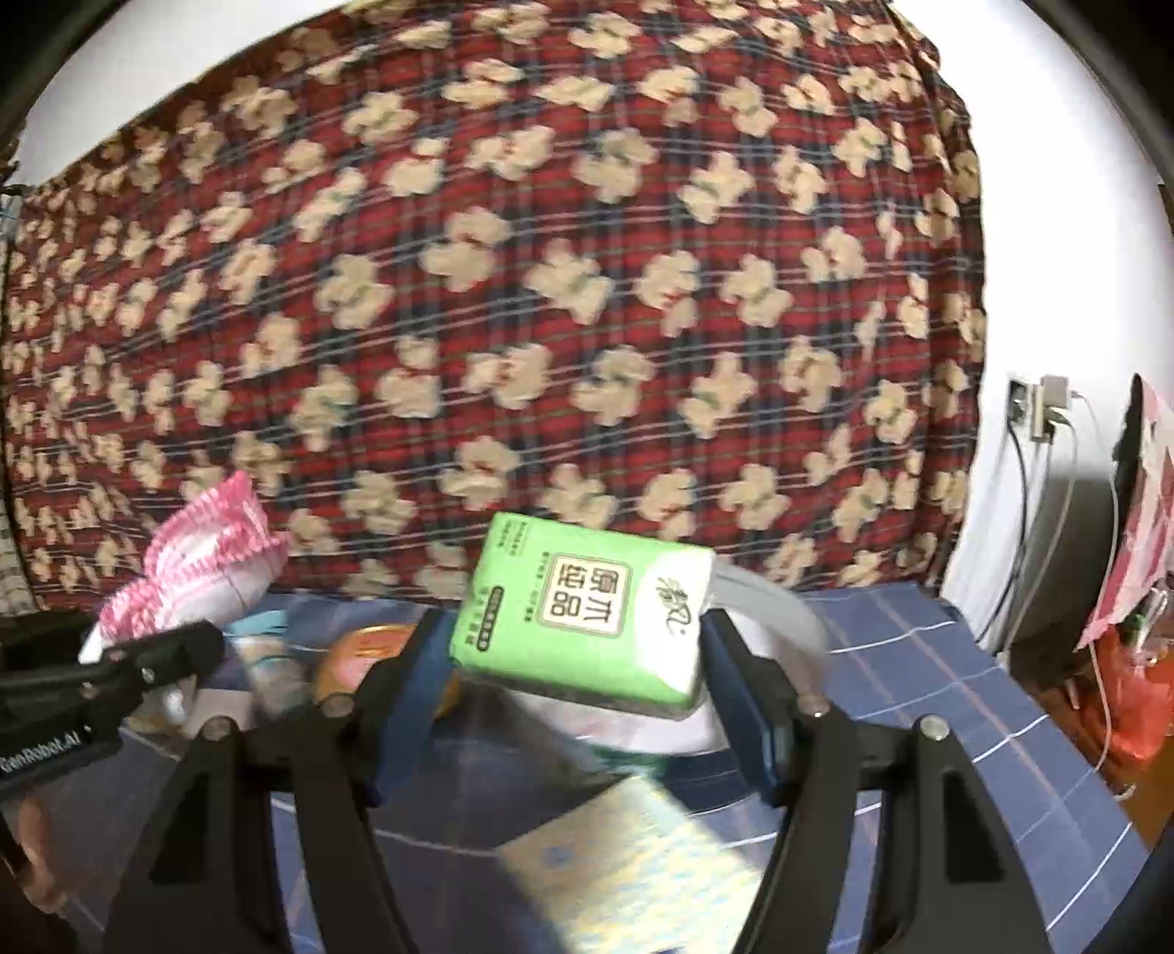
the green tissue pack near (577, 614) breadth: 6.2 cm
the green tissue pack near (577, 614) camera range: 11.3 cm
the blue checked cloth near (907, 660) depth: 34.4 cm
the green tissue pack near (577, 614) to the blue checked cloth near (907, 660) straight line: 43.1 cm
